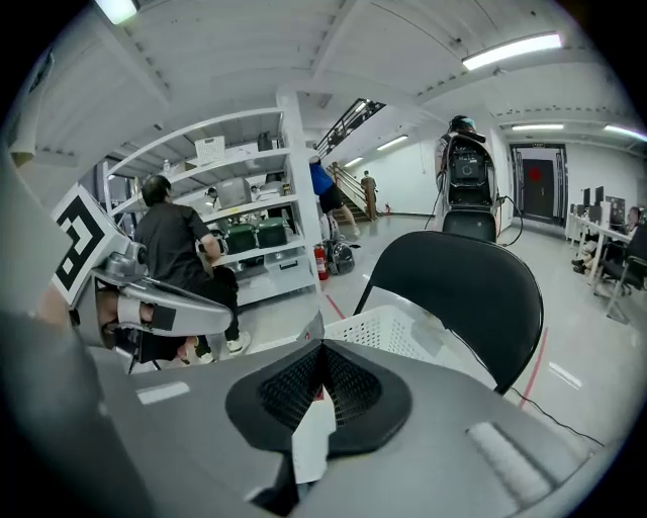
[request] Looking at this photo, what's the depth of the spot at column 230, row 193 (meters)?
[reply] 1.087 m.
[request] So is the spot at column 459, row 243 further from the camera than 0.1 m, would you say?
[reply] Yes.
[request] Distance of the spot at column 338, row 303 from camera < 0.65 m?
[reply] No.
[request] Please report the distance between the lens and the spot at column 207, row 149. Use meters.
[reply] 0.880 m.
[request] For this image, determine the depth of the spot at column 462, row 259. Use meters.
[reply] 0.241 m.
